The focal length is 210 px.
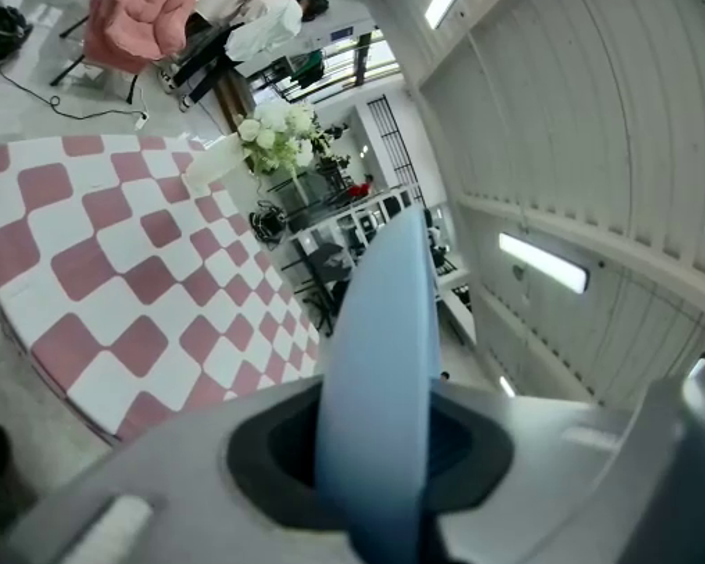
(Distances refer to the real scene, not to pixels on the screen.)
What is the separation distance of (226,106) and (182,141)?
2.707 m

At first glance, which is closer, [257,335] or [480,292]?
[257,335]

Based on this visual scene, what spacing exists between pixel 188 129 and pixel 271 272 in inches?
78.04

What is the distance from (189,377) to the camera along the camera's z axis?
29.2 centimetres

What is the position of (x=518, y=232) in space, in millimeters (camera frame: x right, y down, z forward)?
(2109, -609, 2196)

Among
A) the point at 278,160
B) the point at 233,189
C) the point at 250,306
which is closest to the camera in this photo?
the point at 278,160

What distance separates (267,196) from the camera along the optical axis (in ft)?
8.602

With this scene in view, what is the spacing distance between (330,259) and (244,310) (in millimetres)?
1686

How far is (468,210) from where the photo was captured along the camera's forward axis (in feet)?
10.478

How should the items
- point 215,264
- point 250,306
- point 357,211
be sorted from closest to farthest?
point 215,264, point 250,306, point 357,211

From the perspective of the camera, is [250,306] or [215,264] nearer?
[215,264]

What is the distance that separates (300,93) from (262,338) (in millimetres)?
6201

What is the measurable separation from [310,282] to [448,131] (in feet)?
10.314

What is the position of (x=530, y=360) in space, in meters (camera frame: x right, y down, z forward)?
(2.904, 1.332, 2.705)

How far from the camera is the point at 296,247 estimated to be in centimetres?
301.2

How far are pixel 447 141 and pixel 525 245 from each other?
2202 mm

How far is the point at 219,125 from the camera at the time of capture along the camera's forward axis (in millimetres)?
1896

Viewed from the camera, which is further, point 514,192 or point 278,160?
point 514,192

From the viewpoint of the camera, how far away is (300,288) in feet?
8.655

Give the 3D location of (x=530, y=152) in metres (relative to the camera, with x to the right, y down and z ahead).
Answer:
(1.748, -1.259, 1.444)

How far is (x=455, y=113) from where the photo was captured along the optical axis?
2.214m

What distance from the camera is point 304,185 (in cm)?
286.1

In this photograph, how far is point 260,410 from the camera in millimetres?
71
